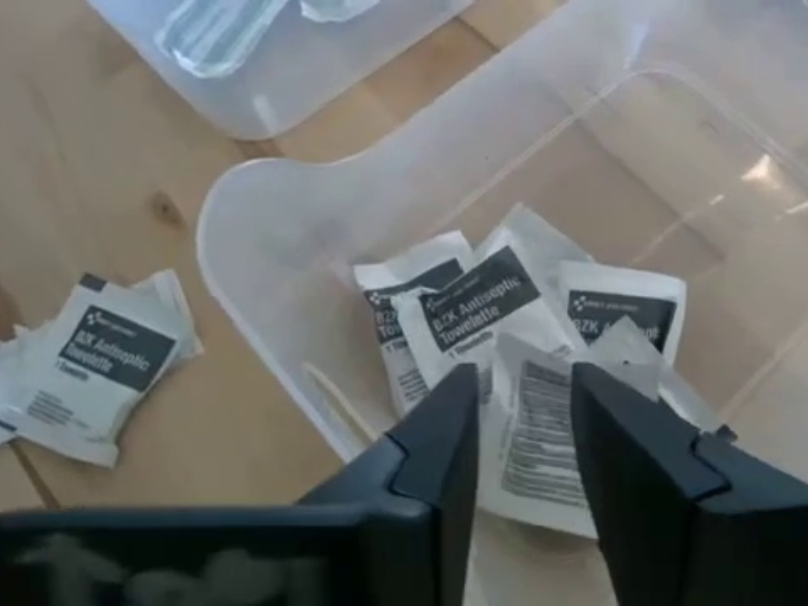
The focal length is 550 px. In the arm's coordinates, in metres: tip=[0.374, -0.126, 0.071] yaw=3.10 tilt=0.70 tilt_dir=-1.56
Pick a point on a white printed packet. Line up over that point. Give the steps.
White printed packet: pixel (531, 490)
Spot straight below the gripper: (528, 428)
Offset right in the picture ≈ 0.001 m
Offset up in the picture ≈ -0.018 m
Picture right, in the arm's axes = (cos(yaw), sin(yaw)) = (cos(3.10), sin(3.10)) = (-0.999, 0.042)
Picture up, in the arm's axes = (-sin(yaw), cos(yaw)) = (-0.042, -0.999)
Move = offset right × picture right + offset up × picture up = 0.001 × (-0.999, 0.042) + (-0.018) × (-0.042, -0.999) = (0.000, 0.018) m
Target = tip + move = (0.374, -0.126) + (0.000, 0.018) = (0.374, -0.108) m
Length of the move = √(0.000² + 0.018²) = 0.018 m
Already lined up (within 0.02 m)? 0.018 < 0.02, so yes
